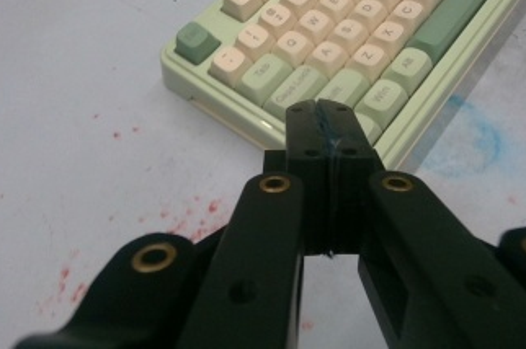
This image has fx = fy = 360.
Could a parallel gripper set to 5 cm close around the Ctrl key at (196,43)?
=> Yes.
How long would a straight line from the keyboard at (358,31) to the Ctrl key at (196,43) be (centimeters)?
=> 9 cm or so.
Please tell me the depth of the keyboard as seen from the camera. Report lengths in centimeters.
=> Close to 19 cm.
